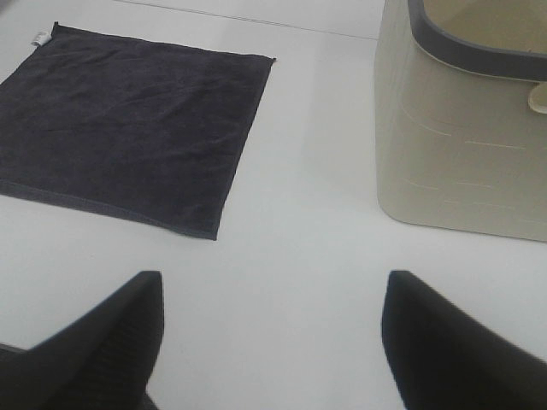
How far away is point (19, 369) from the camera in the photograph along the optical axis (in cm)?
7.1

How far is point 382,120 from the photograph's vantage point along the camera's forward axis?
47.6 centimetres

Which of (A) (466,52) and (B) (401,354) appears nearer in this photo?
(B) (401,354)

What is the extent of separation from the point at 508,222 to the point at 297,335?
9.01 inches

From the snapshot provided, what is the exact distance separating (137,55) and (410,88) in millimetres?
440

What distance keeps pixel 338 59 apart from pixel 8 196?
0.465 meters

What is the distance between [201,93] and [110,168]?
0.167 m

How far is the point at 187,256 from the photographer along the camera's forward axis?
0.409 meters

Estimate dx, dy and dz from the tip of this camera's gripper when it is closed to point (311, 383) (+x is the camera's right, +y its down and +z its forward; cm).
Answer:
(2.9, 12.0, 21.6)

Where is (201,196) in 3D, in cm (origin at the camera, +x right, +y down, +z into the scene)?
(-7.8, 0.7, 45.7)

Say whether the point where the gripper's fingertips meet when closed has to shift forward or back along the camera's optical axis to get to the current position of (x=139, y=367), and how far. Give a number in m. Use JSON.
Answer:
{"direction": "back", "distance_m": 0.019}

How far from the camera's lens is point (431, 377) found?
0.302 feet

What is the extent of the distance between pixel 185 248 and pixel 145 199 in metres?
0.077

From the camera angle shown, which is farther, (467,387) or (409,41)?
(409,41)

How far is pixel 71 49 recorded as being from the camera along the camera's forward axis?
2.085 ft

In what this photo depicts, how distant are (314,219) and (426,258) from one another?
0.113m

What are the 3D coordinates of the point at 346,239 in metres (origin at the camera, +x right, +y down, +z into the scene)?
(0.073, 0.049, 0.427)

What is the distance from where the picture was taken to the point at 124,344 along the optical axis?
9.1cm

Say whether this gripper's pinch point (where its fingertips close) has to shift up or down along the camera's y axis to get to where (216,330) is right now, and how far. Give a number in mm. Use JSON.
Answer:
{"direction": "down", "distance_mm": 87}

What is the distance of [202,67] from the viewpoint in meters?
0.619

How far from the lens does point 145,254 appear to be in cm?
40.9

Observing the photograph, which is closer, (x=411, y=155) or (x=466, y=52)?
(x=466, y=52)

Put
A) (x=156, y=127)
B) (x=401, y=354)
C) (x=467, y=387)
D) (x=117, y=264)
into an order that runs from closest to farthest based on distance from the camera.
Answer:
1. (x=467, y=387)
2. (x=401, y=354)
3. (x=117, y=264)
4. (x=156, y=127)

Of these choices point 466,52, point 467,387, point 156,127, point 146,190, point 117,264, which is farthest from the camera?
point 156,127

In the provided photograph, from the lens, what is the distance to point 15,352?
34.9 centimetres

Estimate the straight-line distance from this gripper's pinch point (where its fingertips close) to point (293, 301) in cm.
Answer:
27.0

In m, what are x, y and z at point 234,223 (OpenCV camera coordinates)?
(-0.040, 0.034, 0.436)
